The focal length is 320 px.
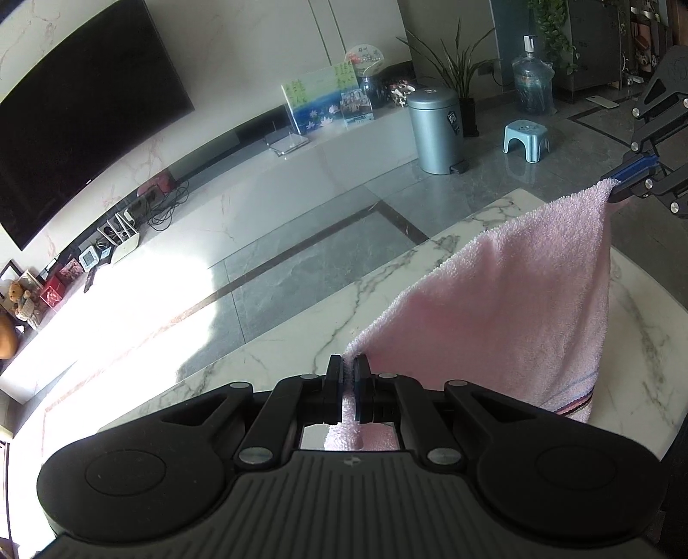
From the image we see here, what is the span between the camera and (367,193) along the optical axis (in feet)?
4.972

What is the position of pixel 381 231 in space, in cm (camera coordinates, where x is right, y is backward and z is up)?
(13.0, -129.8, 22.2)

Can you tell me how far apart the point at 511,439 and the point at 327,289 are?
43.82 inches

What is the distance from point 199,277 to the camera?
4.756 feet

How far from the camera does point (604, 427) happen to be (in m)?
0.291

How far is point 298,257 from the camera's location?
1.332 meters

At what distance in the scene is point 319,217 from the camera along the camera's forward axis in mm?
1478

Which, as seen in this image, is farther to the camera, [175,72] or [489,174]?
[489,174]

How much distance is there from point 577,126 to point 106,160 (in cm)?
267.3

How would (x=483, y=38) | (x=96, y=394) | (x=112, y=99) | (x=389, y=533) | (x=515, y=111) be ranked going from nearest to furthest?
(x=389, y=533), (x=112, y=99), (x=96, y=394), (x=483, y=38), (x=515, y=111)

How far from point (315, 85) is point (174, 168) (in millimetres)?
806

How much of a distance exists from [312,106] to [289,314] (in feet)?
3.375

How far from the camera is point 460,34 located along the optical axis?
1.426 m

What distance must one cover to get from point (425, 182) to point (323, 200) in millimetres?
503

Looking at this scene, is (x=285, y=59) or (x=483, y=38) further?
(x=483, y=38)

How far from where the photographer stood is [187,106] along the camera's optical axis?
1089mm

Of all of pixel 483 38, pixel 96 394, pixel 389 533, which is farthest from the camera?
pixel 483 38

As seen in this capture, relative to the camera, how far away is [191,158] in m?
1.362

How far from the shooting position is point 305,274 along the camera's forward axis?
1248 mm

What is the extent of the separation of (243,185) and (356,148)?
0.555m

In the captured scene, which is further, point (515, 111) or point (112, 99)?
point (515, 111)

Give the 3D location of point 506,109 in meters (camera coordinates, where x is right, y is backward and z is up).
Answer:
(1.109, -1.823, 1.254)

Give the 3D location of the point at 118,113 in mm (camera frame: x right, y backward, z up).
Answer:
(-978, -943, 731)
